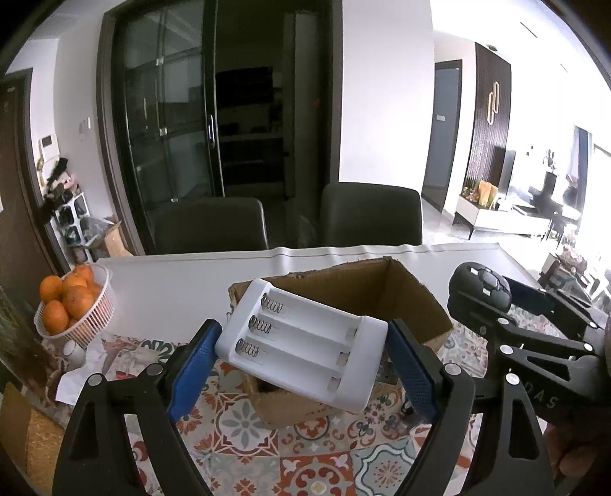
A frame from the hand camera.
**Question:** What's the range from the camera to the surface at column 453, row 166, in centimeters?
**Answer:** 229.2 cm, roughly.

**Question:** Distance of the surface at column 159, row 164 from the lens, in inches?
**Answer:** The surface at column 159, row 164 sits about 50.5 in away.

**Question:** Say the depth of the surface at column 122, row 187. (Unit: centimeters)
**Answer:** It's 125.7 cm away.

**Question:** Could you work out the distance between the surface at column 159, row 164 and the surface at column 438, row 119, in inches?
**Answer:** approx 143.5 in

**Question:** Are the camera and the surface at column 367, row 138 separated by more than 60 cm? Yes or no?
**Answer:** Yes

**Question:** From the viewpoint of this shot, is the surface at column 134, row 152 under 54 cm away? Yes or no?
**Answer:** No

